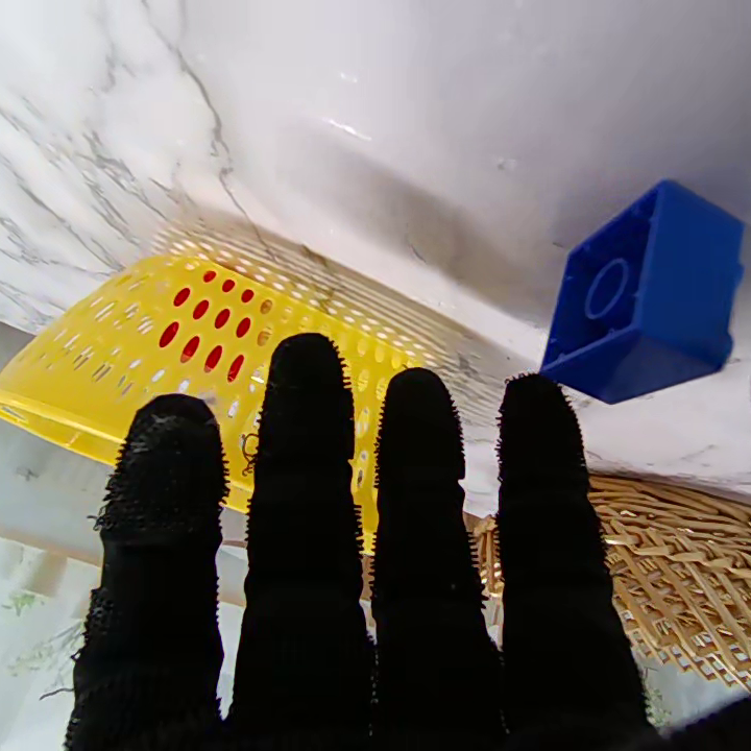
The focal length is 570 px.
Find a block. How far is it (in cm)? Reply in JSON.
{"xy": [640, 326], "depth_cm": 9.6}
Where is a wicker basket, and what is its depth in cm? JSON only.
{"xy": [715, 566], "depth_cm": 23.2}
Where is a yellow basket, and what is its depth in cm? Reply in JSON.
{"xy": [182, 324], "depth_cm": 16.6}
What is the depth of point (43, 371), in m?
0.146
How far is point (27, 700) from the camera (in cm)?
52.6
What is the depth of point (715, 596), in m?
0.230
